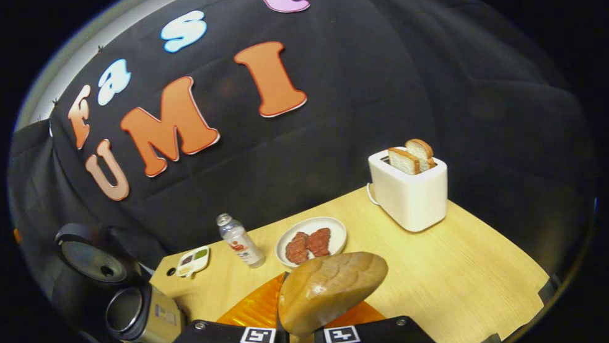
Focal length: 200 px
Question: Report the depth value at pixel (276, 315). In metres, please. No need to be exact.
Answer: 0.08 m from the camera.

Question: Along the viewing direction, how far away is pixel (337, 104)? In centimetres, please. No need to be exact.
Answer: Roughly 65 cm.

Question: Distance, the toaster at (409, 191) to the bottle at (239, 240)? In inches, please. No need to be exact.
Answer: The distance is about 17 in.

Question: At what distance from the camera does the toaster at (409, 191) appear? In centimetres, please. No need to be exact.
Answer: That's 37 cm.

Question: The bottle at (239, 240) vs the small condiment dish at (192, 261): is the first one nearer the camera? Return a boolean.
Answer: True

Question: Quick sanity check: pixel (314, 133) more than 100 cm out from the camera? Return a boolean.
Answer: False

